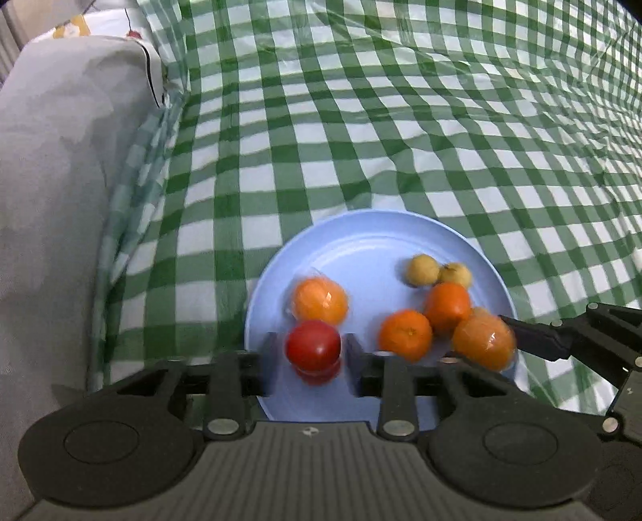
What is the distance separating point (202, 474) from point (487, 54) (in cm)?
64.5

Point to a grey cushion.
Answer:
(59, 192)

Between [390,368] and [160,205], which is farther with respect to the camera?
[160,205]

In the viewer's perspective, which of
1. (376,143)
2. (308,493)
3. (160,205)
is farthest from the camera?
(376,143)

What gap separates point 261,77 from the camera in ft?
1.201

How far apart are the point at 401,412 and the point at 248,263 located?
18.4cm

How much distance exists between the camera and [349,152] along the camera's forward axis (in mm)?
290

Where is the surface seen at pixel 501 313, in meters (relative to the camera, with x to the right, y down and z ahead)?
(0.143, 0.036, 0.190)

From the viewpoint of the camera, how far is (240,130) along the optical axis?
0.310m

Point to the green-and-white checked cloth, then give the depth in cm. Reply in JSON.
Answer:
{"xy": [401, 132], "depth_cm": 30.6}

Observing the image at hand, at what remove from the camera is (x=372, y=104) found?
1.086 ft

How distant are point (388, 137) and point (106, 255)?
1.015 ft

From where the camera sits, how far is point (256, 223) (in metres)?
0.246

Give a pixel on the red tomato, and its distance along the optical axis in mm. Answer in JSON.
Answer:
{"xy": [312, 344], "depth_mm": 136}

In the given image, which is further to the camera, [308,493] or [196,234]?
[196,234]

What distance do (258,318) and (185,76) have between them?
0.352m

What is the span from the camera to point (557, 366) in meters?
0.179

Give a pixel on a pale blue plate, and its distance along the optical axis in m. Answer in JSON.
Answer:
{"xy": [360, 244], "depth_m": 0.230}

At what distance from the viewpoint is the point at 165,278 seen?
21.9 cm

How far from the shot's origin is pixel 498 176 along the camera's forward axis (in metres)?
0.276

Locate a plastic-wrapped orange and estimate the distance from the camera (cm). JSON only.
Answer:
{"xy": [318, 300], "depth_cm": 18.4}

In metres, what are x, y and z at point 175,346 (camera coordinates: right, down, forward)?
(-0.099, 0.058, 0.194)
